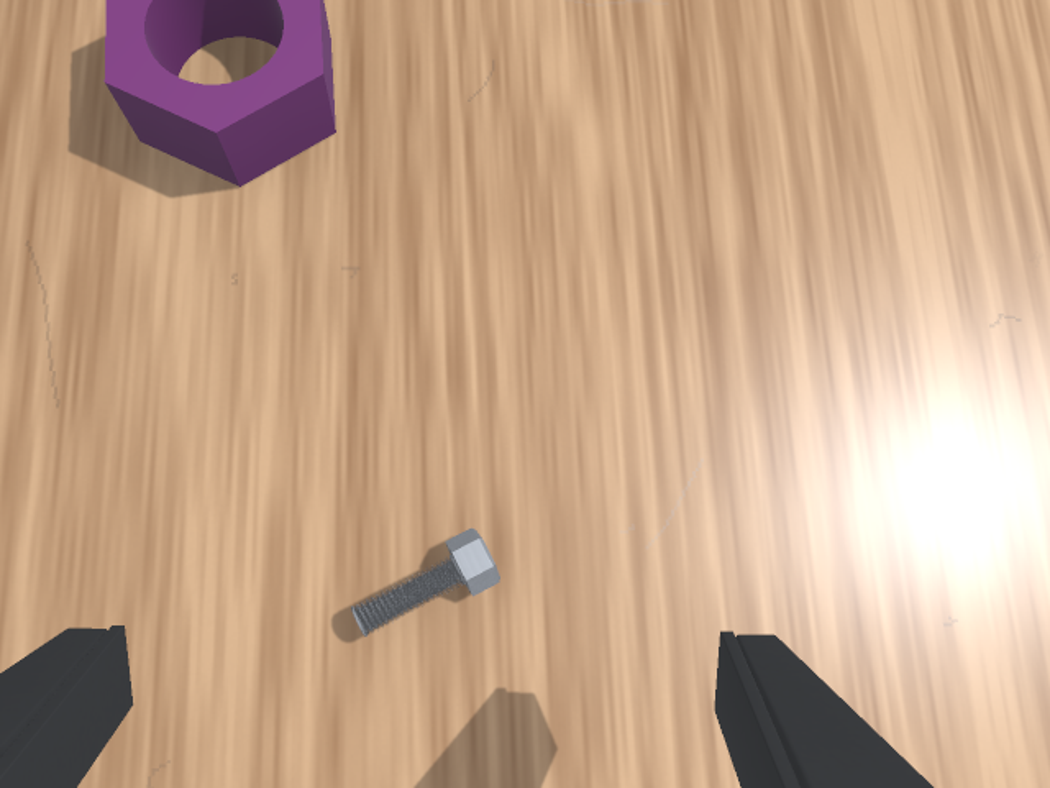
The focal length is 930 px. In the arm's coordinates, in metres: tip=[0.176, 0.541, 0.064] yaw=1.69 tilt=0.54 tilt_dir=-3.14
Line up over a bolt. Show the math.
Bolt: at (430, 583)
Going straight down, the gripper lands at: (429, 663)
Error right in the picture: about -0.001 m
Error up in the picture: about 0.011 m
Picture right, in the arm's axes = (cos(yaw), sin(yaw)) = (cos(1.69), sin(1.69)) = (-0.119, 0.993)
Picture up, in the arm's axes = (-sin(yaw), cos(yaw)) = (-0.993, -0.119)
Move = error right * picture right + error up * picture up = -0.001 * (-0.119, 0.993) + 0.011 * (-0.993, -0.119) = (-0.011, -0.002) m
Goal = tip + move = (0.176, 0.541) + (-0.011, -0.002) = (0.165, 0.539) m
Distance to move = sqrt((-0.011)^2 + (-0.002)^2) = 0.011 m
Lined up before moving (within 0.02 m)? 0.011 < 0.02, so yes
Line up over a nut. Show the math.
Nut: at (222, 115)
Going straight down, the gripper lands at: (429, 663)
Error right in the picture: about -0.033 m
Error up in the picture: about 0.078 m
Picture right, in the arm's axes = (cos(yaw), sin(yaw)) = (cos(1.69), sin(1.69)) = (-0.119, 0.993)
Picture up, in the arm's axes = (-sin(yaw), cos(yaw)) = (-0.993, -0.119)
Move = error right * picture right + error up * picture up = -0.033 * (-0.119, 0.993) + 0.078 * (-0.993, -0.119) = (-0.074, -0.042) m
Goal = tip + move = (0.176, 0.541) + (-0.074, -0.042) = (0.102, 0.499) m
Distance to move = sqrt((-0.074)^2 + (-0.042)^2) = 0.085 m
Lined up before moving (within 0.02 m)? 0.085 >= 0.02, so no
